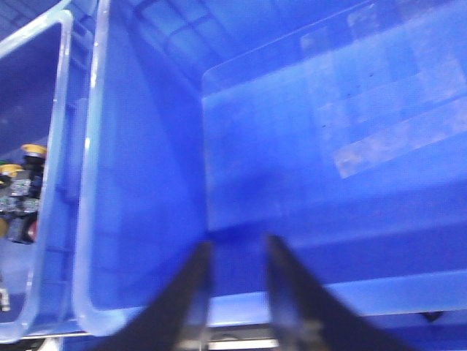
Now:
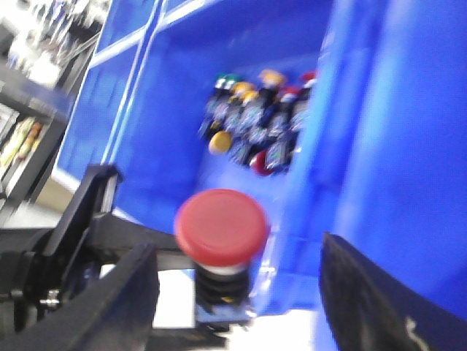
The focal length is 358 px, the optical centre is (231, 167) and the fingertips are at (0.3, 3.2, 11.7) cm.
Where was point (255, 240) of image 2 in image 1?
out of view
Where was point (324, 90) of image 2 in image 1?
[58, 127]
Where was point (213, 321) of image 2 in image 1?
out of view
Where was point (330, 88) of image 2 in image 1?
[62, 126]
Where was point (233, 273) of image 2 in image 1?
out of view
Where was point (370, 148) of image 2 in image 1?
[92, 149]
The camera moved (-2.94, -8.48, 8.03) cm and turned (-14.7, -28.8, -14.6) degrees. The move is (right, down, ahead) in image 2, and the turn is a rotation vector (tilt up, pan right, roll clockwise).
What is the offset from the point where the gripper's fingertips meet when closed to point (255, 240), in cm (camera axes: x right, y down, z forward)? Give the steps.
Same point in image 1: out of view, so can't triangulate
Depth by eye ≈ 14.6 cm
Right of the camera = (x - centre x) · depth / focal length = (255 - 231) · 14.6 / 358 = 1.0 cm
Down from the camera = (y - centre y) · depth / focal length = (240 - 167) · 14.6 / 358 = 3.0 cm
From the fingertips = (right, down, depth) - fingertips = (1.0, 3.0, 14.6) - (0.3, 3.2, 11.7) = (0.7, -0.2, 2.9) cm
Between the fingers? no
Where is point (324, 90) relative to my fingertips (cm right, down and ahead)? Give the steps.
Same point in image 1: (58, 127)
Lens distortion: small
Corrected for the turn = (58, 127) rotated by (14.7, 28.8, 14.6) degrees = (271, 17)
Shift in y = 17 - 90 = -73 px
Pixels from centre = 17 - 167 = -150 px
Depth = (focal length · move down - pixels from centre · move ahead) / shift = (358 · (-8.48) - (-150) · 8.03) / (-73) = (-3035.84 - (-1204.5)) / (-73) = -1831.34 / (-73) = 25.1 cm
Right of the camera = (x - centre x) · depth / focal length = (324 - 231) · 25.1 / 358 = 6.5 cm
Down from the camera = (y - centre y) · depth / focal length = (90 - 167) · 25.1 / 358 = -5.4 cm
From the fingertips = (right, down, depth) - fingertips = (6.5, -5.4, 25.1) - (0.3, 3.2, 11.7) = (6.2, -8.6, 13.4) cm
Between the fingers? no
